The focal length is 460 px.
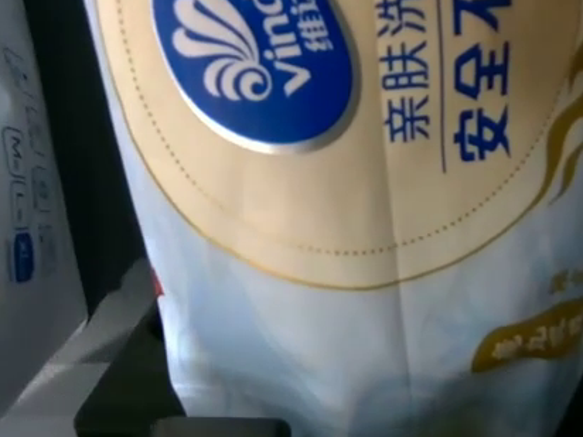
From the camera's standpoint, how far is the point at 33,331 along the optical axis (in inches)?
4.06

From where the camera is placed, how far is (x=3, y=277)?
90 millimetres

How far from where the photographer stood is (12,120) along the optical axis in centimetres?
9.6

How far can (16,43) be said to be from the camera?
0.11m

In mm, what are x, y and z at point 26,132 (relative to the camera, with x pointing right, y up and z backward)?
(-55, 18, -102)

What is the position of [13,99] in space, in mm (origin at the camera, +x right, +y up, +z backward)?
(-56, 24, -99)

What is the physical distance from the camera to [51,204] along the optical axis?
0.12 metres

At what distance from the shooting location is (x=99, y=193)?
0.505 ft

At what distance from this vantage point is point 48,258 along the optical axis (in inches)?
4.41

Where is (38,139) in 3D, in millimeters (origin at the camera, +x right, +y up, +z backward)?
(-57, 18, -111)

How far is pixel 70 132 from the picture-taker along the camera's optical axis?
0.15 metres

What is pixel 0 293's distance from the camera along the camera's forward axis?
89 mm
